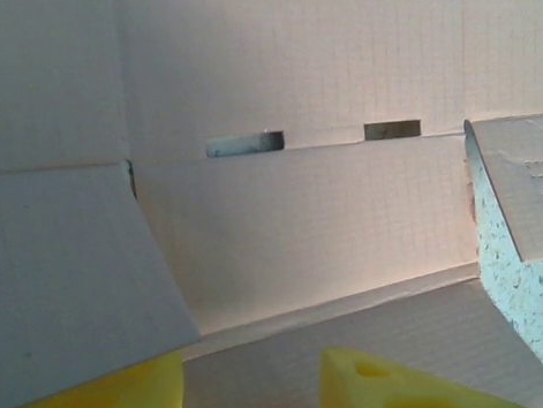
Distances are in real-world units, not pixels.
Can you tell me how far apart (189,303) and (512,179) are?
10.4 centimetres

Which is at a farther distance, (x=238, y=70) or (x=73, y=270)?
(x=238, y=70)

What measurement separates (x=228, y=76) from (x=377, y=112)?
0.160 feet

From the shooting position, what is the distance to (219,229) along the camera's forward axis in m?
0.109

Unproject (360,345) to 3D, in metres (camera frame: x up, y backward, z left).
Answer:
(-0.039, -0.125, -0.024)

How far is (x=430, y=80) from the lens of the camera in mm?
142

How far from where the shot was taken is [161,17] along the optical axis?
96 millimetres

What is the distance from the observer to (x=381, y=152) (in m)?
0.135

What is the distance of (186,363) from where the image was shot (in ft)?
0.361

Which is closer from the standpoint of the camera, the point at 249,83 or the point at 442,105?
the point at 249,83

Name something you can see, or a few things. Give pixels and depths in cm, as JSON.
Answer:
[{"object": "paper box", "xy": [280, 44], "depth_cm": 11.4}]

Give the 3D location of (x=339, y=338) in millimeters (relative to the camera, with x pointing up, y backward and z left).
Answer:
(-37, -126, -19)

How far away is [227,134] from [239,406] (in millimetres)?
65

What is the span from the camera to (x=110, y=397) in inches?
2.68

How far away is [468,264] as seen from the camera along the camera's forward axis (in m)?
0.159

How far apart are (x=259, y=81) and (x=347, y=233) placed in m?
0.050

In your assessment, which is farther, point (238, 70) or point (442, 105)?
point (442, 105)

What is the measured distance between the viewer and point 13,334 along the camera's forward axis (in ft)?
0.199
